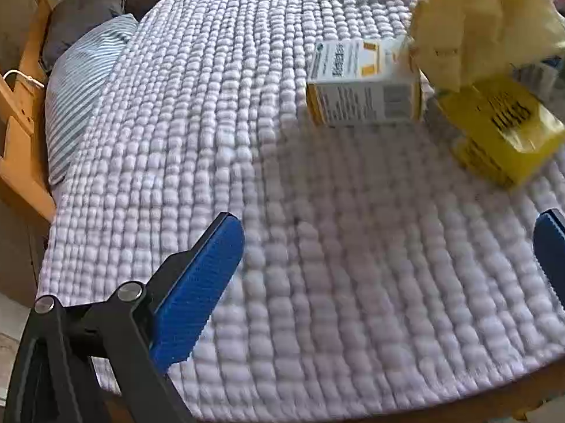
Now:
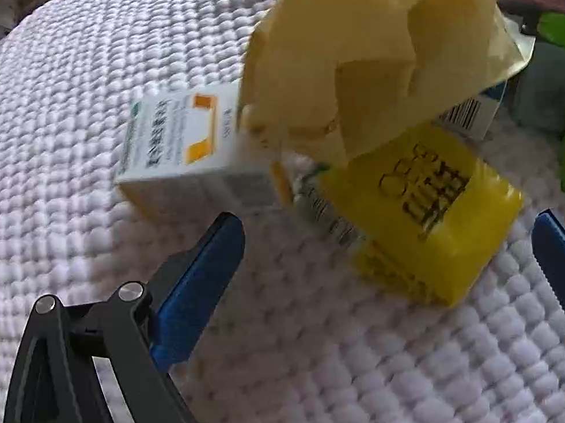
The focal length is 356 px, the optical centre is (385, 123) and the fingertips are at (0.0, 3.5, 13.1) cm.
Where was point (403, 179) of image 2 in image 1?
[491, 105]
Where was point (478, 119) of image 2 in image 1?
[543, 84]
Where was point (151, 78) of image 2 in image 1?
[309, 42]
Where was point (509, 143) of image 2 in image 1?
out of view
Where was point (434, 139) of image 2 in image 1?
[512, 88]
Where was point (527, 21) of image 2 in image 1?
out of view
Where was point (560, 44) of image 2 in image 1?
out of view
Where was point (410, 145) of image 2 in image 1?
[497, 90]
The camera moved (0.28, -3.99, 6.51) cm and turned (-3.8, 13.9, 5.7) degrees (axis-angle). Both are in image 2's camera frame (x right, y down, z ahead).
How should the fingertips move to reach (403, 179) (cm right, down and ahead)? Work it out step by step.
Match in image 1: (491, 105)
Lens distortion: small
Without the rotation = (491, 105) rotated by (3.8, -13.9, -5.7) degrees = (399, 76)
Shift in y = 76 - 179 = -103 px
Pixels from centre = 76 - 123 = -47 px
Depth = (focal length * move down - pixels from centre * move ahead) / shift = (356 * (-3.99) - (-47) * 6.51) / (-103) = (-1420.44 - (-305.97)) / (-103) = -1114.47 / (-103) = 10.8 cm
Right of the camera = (x - centre x) * depth / focal length = (403 - 385) * 10.8 / 356 = 0.5 cm
Down from the camera = (y - centre y) * depth / focal length = (179 - 123) * 10.8 / 356 = 1.7 cm
From the fingertips = (right, down, depth) - fingertips = (0.5, 1.7, 10.8) - (0.0, 3.5, 13.1) = (0.5, -1.8, -2.3) cm
Between the fingers? no
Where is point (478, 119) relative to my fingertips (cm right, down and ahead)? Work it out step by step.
Match in image 1: (543, 84)
Lens distortion: noticeable, but triangulation still works here
Without the rotation = (543, 84) rotated by (3.8, -13.9, -5.7) degrees = (444, 53)
Shift in y = 53 - 119 = -66 px
Pixels from centre = 53 - 123 = -70 px
Depth = (focal length * move down - pixels from centre * move ahead) / shift = (356 * (-3.99) - (-70) * 6.51) / (-66) = (-1420.44 - (-455.7)) / (-66) = -964.74 / (-66) = 14.6 cm
Right of the camera = (x - centre x) * depth / focal length = (478 - 385) * 14.6 / 356 = 3.8 cm
Down from the camera = (y - centre y) * depth / focal length = (119 - 123) * 14.6 / 356 = -0.2 cm
From the fingertips = (right, down, depth) - fingertips = (3.8, -0.2, 14.6) - (0.0, 3.5, 13.1) = (3.8, -3.7, 1.5) cm
Between the fingers? no
